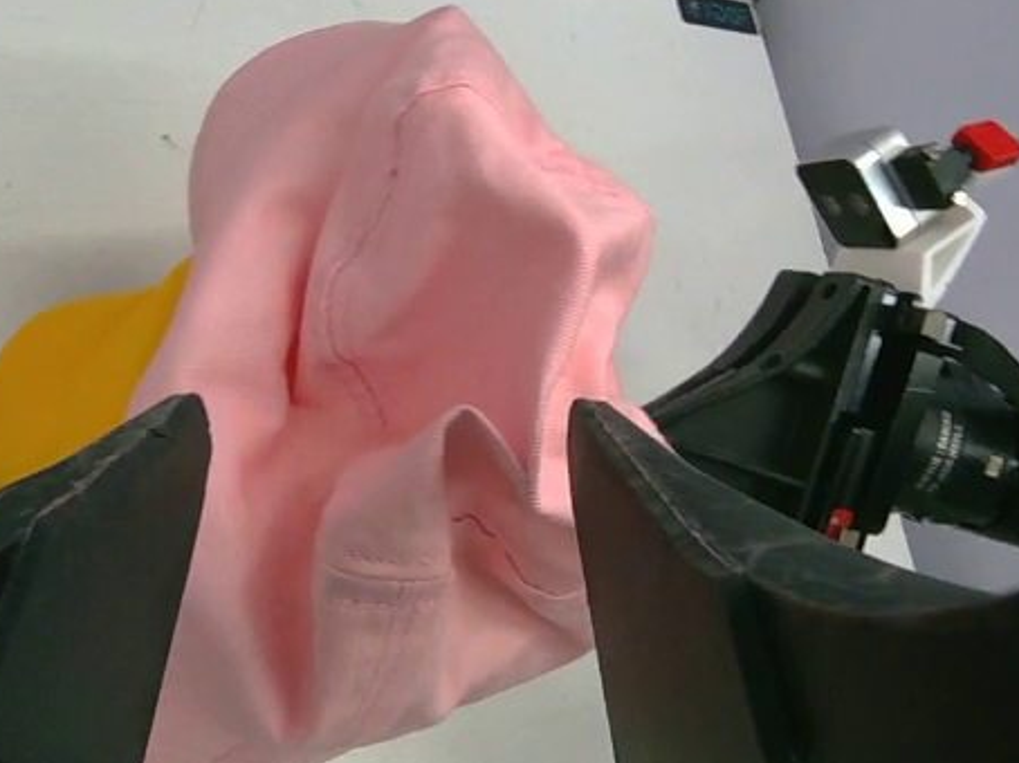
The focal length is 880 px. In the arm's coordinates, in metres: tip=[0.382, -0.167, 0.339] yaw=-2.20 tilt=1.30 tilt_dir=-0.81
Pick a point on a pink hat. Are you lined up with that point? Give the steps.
Pink hat: at (416, 277)
Going straight down, the gripper lands at: (244, 476)
Gap right in the image ≈ 0.021 m
Gap up in the image ≈ 0.040 m
Image right, in the arm's axes = (cos(yaw), sin(yaw)) = (cos(-2.20), sin(-2.20)) = (-0.589, -0.808)
Image up, in the arm's axes = (-sin(yaw), cos(yaw)) = (0.808, -0.589)
Move = gap right · image right + gap up · image up = 0.021 · (-0.589, -0.808) + 0.040 · (0.808, -0.589) = (0.020, -0.041) m
Goal = tip + move = (0.382, -0.167) + (0.020, -0.041) = (0.402, -0.208) m
Distance to move = √(0.020² + (-0.041)²) = 0.046 m
Lined up (within 0.02 m)? 0.046 ≥ 0.02, so no
